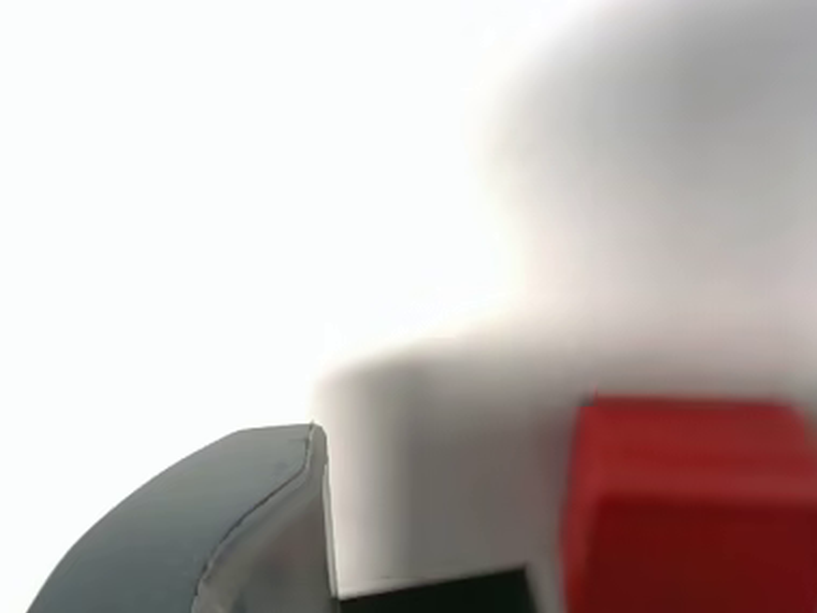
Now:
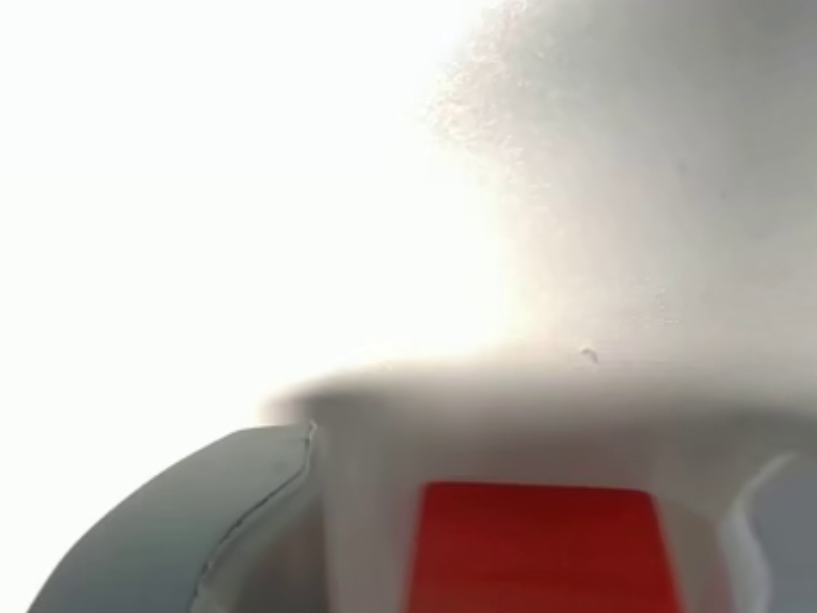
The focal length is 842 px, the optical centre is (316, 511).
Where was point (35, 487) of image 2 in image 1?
[180, 413]
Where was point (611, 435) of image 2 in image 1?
[727, 347]
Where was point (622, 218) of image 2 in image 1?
[749, 143]
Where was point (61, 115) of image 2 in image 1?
[246, 57]
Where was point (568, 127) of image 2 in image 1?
[706, 61]
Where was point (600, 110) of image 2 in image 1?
[736, 44]
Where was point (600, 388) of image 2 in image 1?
[720, 302]
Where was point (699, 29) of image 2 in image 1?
out of view
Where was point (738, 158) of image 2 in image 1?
out of view
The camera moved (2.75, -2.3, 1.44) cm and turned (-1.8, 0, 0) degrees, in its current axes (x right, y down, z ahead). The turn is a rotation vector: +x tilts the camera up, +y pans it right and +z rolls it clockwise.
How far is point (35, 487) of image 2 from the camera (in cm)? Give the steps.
Match in image 1: (180, 413)
Lens distortion: small
Without the rotation = (180, 413) rotated by (1.8, 0, 0) degrees = (179, 386)
Parallax in x = 179 − 35 = 144 px
Pixels from centre = 179 − 316 = -137 px
Depth = (focal length × move right − pixels from centre × move ahead) ÷ parallax = (842 × 2.75 − (-137) × 1.44) ÷ 144 = (2315.5 − (-197.28)) ÷ 144 = 2512.78 ÷ 144 = 17.4 cm
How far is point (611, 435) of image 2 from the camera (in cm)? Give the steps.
Match in image 1: (727, 347)
Lens distortion: small
Without the rotation = (727, 347) rotated by (1.8, 0, 0) degrees = (730, 319)
Parallax in x = 730 − 611 = 119 px
Pixels from centre = 730 − 316 = 414 px
Depth = (focal length × move right − pixels from centre × move ahead) ÷ parallax = (842 × 2.75 − 414 × 1.44) ÷ 119 = (2315.5 − 596.16) ÷ 119 = 1719.34 ÷ 119 = 14.4 cm
